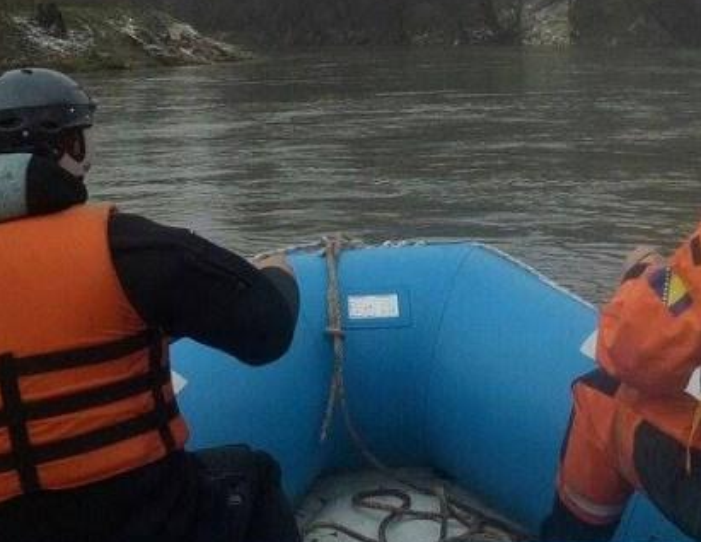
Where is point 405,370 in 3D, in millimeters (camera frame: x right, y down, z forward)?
(139, 255, 3179)

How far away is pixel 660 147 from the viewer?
451 inches

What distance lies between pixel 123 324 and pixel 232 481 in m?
0.39

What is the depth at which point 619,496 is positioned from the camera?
2152mm

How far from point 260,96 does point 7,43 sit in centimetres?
958

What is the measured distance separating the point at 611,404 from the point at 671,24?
31940mm

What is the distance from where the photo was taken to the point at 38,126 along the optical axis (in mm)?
1897

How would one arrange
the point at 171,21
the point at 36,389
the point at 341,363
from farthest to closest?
the point at 171,21
the point at 341,363
the point at 36,389

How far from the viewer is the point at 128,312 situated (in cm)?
172

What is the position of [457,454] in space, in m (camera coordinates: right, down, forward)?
(0.27, 0.46, 3.10)

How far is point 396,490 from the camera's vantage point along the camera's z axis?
3170 mm

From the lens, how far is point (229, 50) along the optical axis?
3229 centimetres

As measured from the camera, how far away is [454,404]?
10.0ft

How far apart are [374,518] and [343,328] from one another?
0.48 meters

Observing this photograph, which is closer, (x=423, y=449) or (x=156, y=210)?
(x=423, y=449)

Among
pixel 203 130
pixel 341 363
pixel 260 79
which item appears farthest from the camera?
pixel 260 79

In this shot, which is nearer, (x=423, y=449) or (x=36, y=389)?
(x=36, y=389)

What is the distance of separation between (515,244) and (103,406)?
640 cm

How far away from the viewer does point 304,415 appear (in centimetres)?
299

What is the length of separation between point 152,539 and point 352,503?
1.40 metres

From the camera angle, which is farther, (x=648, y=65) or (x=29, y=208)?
(x=648, y=65)

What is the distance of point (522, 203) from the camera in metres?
9.21

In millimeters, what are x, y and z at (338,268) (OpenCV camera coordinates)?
(-30, -6, 3218)
